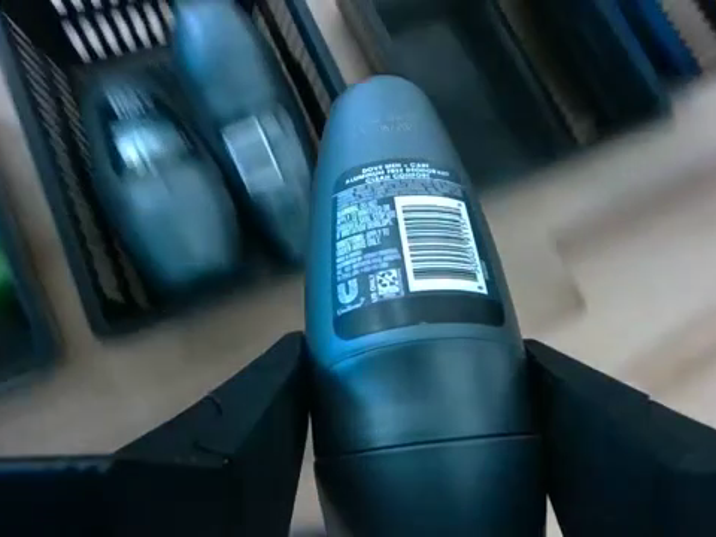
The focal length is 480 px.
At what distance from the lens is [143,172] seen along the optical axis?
0.18m

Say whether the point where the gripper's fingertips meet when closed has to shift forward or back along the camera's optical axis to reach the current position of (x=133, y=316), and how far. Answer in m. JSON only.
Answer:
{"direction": "forward", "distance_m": 0.059}

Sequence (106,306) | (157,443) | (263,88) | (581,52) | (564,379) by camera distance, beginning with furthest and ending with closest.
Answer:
(581,52), (263,88), (106,306), (564,379), (157,443)

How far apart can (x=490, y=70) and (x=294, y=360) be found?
0.23 m

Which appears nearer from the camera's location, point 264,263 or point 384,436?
point 384,436

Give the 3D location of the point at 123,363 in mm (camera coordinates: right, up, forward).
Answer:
(-96, -39, 198)

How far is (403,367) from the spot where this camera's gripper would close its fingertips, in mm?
29

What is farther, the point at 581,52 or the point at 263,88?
the point at 581,52

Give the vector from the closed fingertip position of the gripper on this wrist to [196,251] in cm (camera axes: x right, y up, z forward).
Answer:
(-7.1, 2.6, 6.7)

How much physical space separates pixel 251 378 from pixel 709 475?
65 mm

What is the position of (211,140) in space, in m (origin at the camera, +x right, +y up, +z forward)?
(-0.060, 0.052, 0.198)

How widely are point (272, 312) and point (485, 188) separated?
0.12 m

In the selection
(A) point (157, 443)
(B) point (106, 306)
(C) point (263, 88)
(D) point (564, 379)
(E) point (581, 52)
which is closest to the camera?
(A) point (157, 443)

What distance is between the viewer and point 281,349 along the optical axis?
0.10m

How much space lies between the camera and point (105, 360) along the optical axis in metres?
0.20

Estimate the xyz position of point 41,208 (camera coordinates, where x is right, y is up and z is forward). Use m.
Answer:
(-0.136, 0.026, 0.210)

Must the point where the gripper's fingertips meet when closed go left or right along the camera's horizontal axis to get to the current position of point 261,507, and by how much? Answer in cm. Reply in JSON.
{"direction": "left", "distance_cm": 2.7}

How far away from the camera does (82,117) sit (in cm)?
20.0

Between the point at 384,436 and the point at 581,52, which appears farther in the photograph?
the point at 581,52

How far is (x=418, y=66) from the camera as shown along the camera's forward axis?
0.26m

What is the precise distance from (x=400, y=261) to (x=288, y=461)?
0.133 ft

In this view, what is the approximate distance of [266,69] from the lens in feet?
0.67

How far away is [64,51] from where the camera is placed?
0.696 feet

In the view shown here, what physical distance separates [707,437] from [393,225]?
0.195 feet

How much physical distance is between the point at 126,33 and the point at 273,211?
0.11 meters

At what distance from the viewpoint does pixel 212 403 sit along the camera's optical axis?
0.07 metres

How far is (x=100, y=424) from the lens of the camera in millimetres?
191
